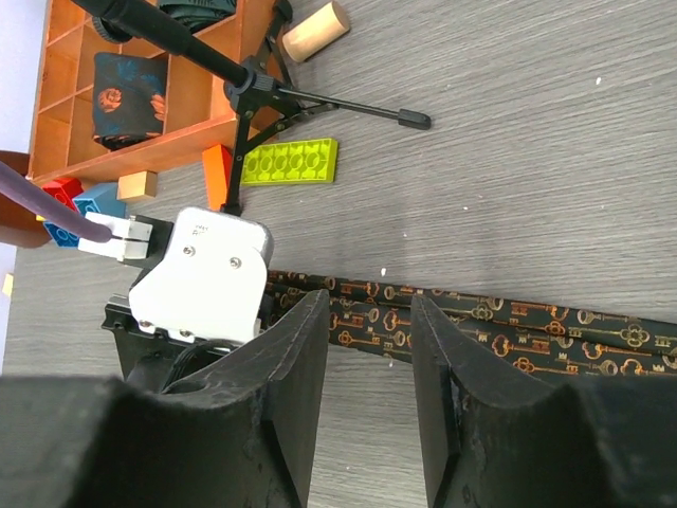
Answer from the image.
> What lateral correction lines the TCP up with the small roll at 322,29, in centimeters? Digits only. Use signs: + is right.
-4
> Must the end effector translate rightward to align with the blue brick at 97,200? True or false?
False
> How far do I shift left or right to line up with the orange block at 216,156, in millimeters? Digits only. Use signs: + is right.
-136
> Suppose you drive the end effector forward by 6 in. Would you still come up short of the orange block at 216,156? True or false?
True
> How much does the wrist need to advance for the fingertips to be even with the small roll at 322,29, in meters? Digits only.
0.27
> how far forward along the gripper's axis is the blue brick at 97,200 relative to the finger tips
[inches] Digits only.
10
